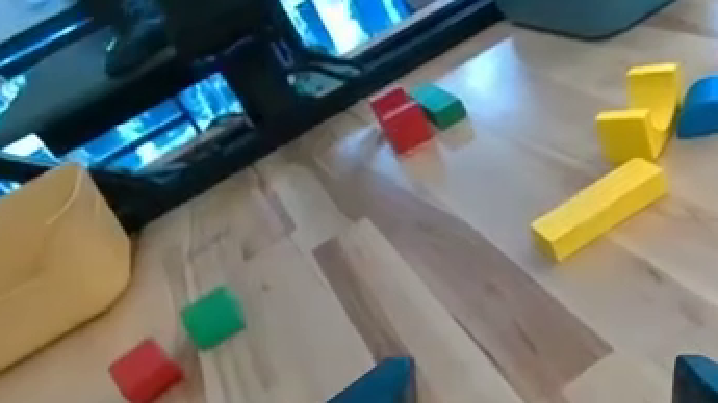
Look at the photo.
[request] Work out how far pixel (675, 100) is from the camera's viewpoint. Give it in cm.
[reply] Approx. 37.8 cm
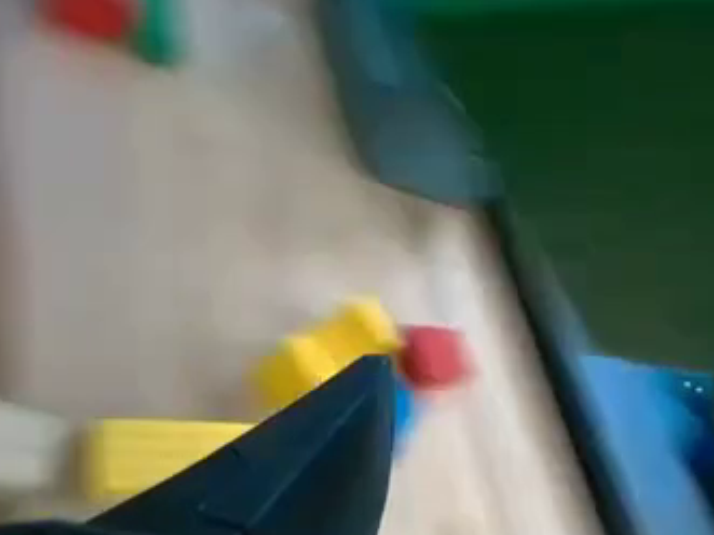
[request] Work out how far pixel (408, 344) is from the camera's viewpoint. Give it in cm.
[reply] Approx. 36.6 cm
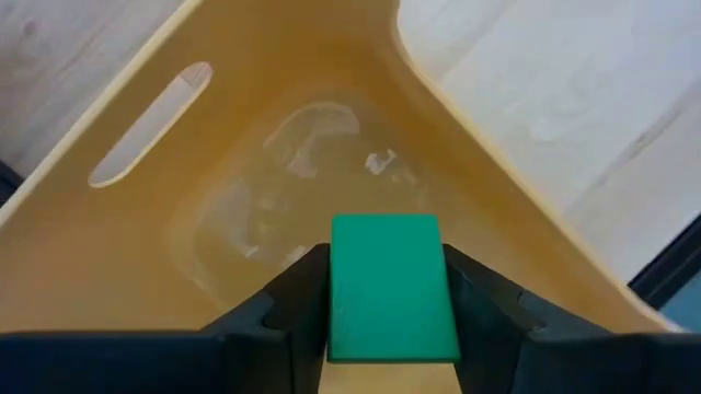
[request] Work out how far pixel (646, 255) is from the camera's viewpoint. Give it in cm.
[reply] Approx. 18.8 cm
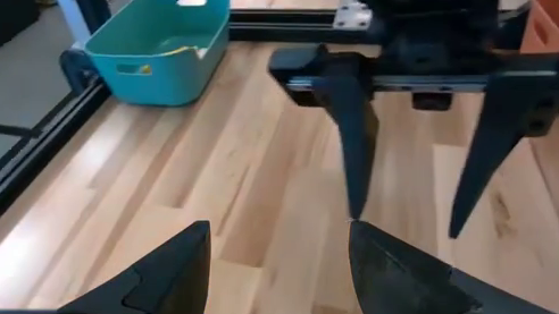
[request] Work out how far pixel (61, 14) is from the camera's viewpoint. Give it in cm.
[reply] Approx. 304.3 cm
